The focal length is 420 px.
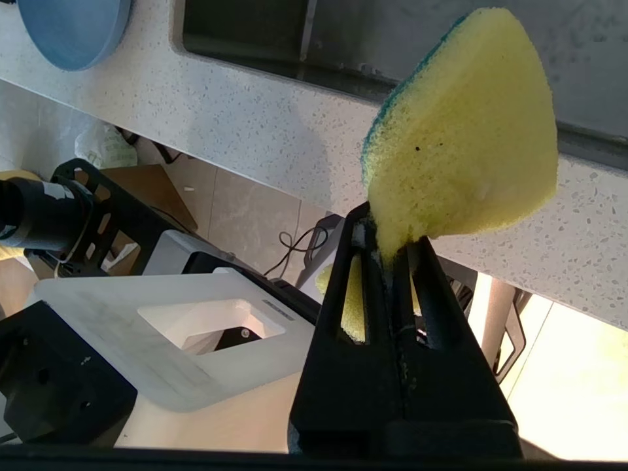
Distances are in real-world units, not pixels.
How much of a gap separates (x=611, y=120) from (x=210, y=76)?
16.51 inches

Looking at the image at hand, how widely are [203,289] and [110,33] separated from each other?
0.956ft

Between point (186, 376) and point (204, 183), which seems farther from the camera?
point (204, 183)

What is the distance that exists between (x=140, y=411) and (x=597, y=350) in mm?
1189

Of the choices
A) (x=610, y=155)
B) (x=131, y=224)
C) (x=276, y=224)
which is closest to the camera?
(x=610, y=155)

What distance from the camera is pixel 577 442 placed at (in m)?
1.093

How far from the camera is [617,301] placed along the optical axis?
10.91 inches

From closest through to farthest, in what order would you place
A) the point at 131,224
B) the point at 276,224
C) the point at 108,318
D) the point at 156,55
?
the point at 108,318
the point at 156,55
the point at 131,224
the point at 276,224

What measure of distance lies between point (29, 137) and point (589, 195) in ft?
8.660

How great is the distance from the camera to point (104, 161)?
5.986 feet

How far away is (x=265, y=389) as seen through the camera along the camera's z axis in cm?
30.1

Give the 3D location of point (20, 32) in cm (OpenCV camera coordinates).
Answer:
(-39.8, -27.6, 59.6)

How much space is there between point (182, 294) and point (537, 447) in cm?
121.2

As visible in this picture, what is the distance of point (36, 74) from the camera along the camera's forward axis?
59.3 cm

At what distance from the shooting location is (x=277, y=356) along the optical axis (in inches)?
13.63

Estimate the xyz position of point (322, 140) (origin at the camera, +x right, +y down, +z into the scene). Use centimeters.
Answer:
(0.8, -8.4, 37.4)

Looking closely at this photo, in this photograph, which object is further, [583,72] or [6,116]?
[6,116]

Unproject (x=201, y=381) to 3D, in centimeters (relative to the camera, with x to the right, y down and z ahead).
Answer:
(-6.9, 8.9, 26.2)

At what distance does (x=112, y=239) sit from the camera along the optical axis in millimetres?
570

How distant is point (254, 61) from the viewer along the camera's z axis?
0.487 metres

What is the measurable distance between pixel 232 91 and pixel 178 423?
1.000 ft

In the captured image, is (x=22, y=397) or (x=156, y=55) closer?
(x=22, y=397)

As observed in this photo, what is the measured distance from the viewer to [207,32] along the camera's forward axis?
48.1cm
